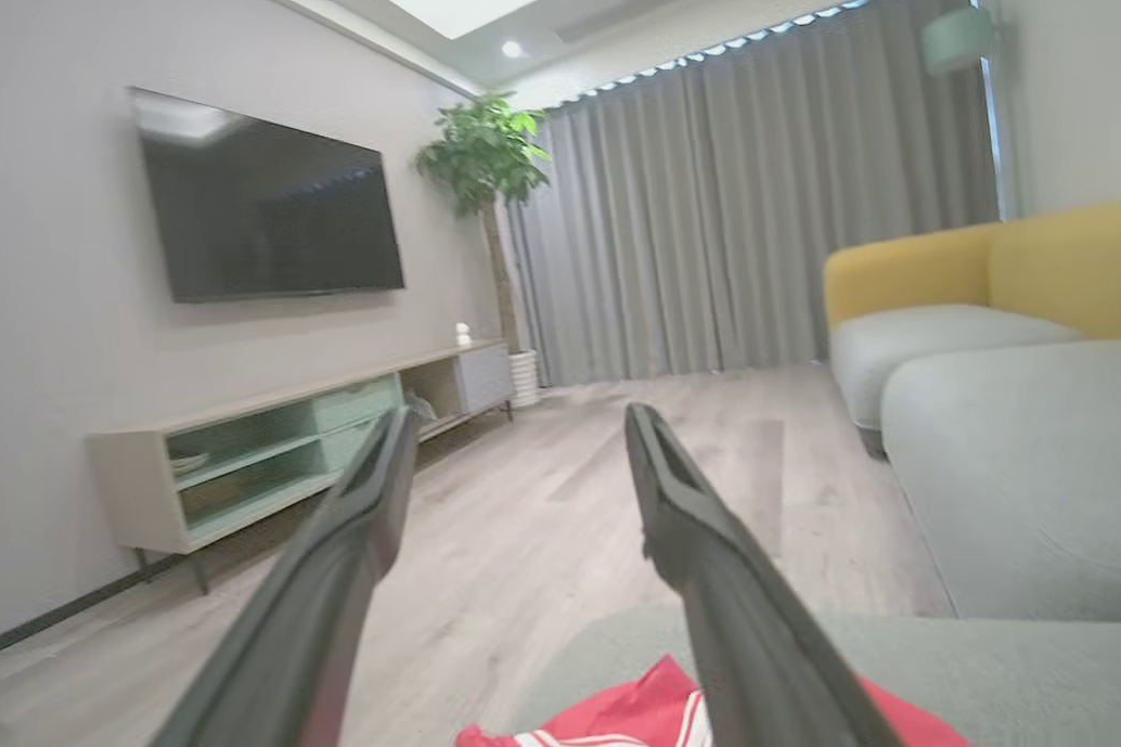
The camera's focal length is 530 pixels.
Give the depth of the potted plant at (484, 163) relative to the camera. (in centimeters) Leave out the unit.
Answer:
314.2
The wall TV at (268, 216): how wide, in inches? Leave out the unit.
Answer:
29.2
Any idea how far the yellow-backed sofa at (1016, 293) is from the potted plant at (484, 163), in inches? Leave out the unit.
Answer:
102.1
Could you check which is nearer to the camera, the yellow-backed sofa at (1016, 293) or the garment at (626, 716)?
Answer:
garment
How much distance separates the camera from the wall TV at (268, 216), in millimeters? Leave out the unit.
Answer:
2113
